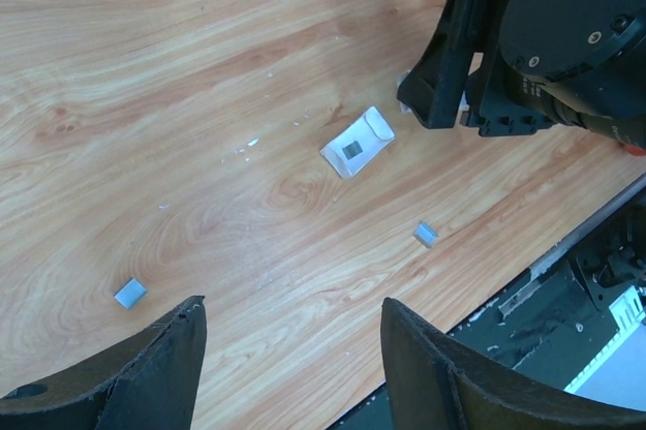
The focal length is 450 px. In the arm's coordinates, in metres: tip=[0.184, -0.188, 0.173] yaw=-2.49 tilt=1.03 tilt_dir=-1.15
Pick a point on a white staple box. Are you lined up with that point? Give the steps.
White staple box: pixel (357, 141)
Where the gripper would land if lowered vertically: (205, 299)
Offset right in the picture ≈ 0.112 m
Offset up in the picture ≈ 0.123 m
Picture right, in the arm's axes = (cos(yaw), sin(yaw)) = (cos(-2.49), sin(-2.49)) = (-0.795, -0.606)
Picture up, in the arm's axes = (-sin(yaw), cos(yaw)) = (0.606, -0.795)
Move = offset right * picture right + offset up * picture up = 0.112 * (-0.795, -0.606) + 0.123 * (0.606, -0.795) = (-0.015, -0.166) m
Target = tip + move = (0.184, -0.188) + (-0.015, -0.166) = (0.169, -0.354) m
Distance to move = sqrt((-0.015)^2 + (-0.166)^2) = 0.167 m
Lined up (within 0.02 m)? 0.167 >= 0.02, so no
